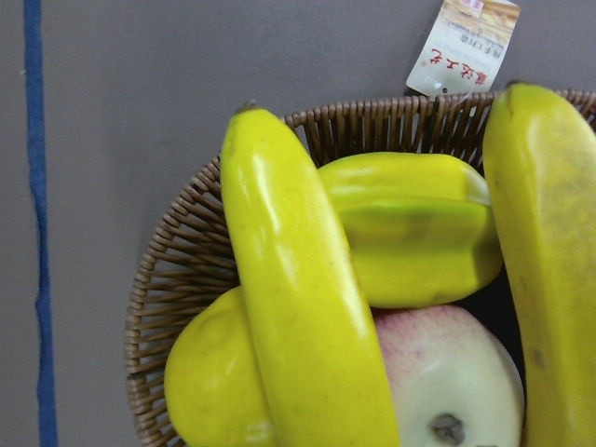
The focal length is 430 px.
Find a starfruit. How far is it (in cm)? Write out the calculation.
Position in the image: (419, 224)
Edges: (398, 153), (428, 305)
Size in the image = sqrt((428 - 398)^2 + (305 - 153)^2) = 155 px
True size: about 6.8 cm
Distance from the camera = focal length * true size / size in the image = 430 * 6.8 / 155 = 18.9 cm
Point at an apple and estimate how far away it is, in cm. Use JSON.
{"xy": [447, 382], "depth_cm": 16.1}
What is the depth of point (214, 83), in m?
0.243
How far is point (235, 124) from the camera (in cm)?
15.8
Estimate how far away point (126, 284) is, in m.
0.240
